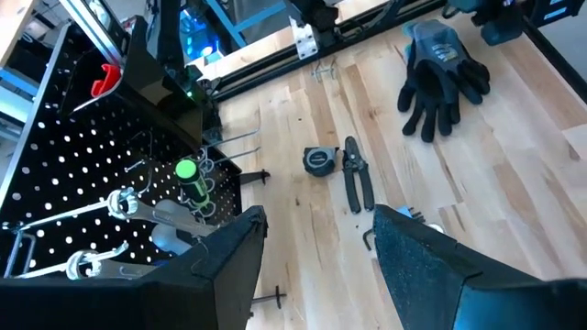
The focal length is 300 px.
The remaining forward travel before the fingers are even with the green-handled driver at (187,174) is 20.0 centimeters.
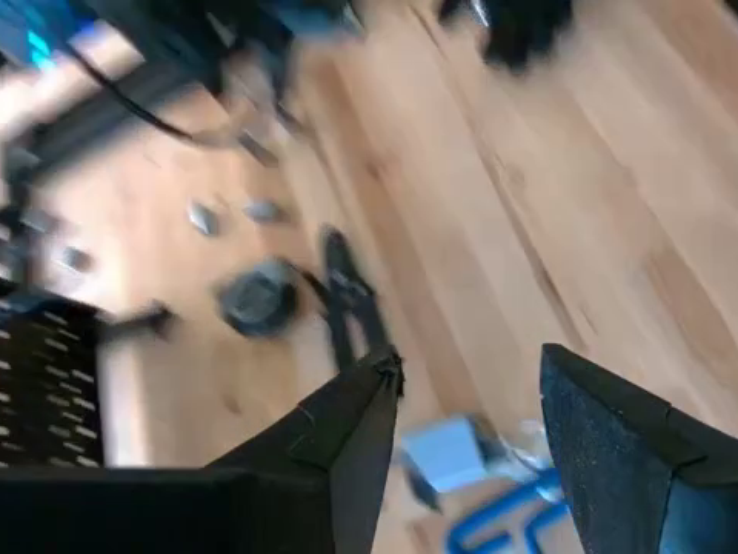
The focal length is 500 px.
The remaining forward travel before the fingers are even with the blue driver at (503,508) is 16.8 centimeters.
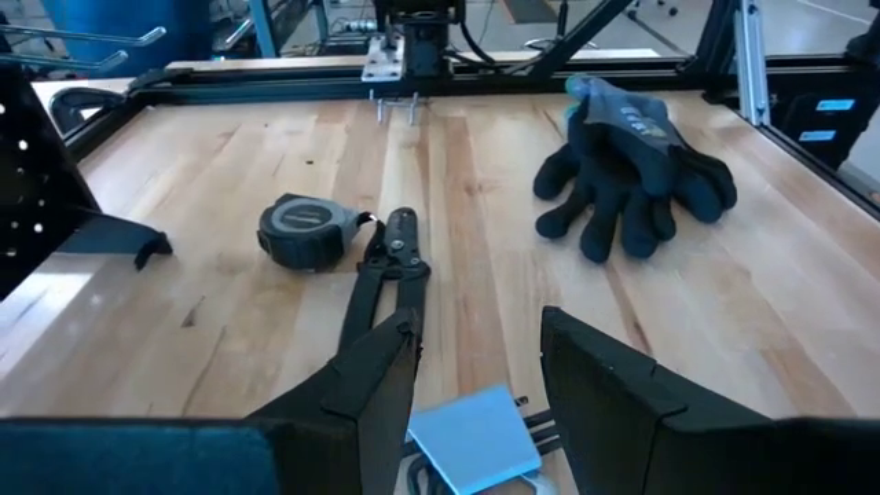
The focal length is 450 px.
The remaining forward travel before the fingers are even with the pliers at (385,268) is 19.0 centimeters.
